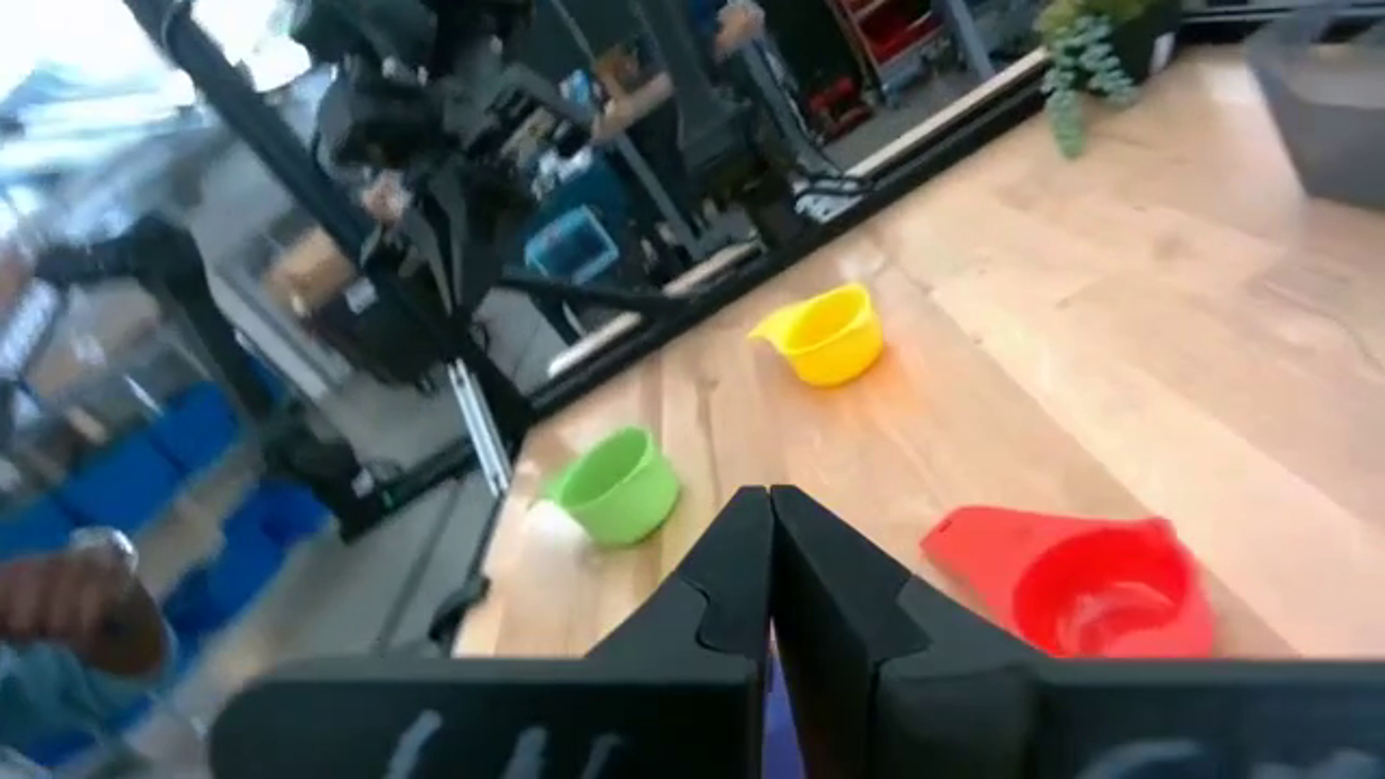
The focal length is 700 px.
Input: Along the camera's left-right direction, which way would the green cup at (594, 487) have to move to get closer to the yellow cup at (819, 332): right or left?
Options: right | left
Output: right
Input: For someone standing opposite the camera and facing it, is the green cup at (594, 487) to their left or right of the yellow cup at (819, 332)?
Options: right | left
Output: right
